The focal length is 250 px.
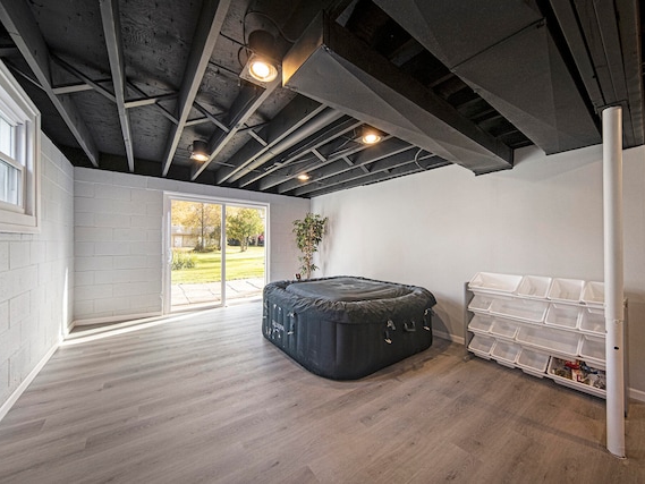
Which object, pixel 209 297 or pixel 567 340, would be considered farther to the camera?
pixel 209 297

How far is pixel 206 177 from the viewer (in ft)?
15.7

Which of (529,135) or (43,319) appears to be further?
(43,319)

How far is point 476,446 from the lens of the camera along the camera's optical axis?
5.50ft

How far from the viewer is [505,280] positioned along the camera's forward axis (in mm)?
2978

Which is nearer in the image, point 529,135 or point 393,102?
point 393,102

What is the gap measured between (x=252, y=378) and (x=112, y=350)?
1861 millimetres

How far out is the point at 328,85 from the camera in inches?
61.5

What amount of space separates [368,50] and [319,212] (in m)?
4.53

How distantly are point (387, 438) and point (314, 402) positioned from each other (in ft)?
2.05

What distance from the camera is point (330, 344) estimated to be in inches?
97.4

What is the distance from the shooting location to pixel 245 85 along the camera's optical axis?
2173 millimetres

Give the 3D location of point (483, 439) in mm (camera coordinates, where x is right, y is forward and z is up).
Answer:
(1086, 1732, -1334)

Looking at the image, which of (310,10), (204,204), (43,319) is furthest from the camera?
(204,204)

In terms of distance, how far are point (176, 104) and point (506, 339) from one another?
4.00 meters

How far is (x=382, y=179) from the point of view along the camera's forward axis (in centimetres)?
444

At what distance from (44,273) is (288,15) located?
3430 mm

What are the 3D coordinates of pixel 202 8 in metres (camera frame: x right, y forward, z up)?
(-0.69, 1.45, 1.34)

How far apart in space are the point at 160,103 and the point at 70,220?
2695 millimetres

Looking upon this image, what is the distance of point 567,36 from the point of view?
3.96 feet

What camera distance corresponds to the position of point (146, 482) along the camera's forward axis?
138cm

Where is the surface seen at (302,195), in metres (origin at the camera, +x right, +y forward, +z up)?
(-0.49, 6.02, 1.10)

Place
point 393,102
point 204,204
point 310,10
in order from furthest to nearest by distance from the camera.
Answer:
point 204,204, point 393,102, point 310,10
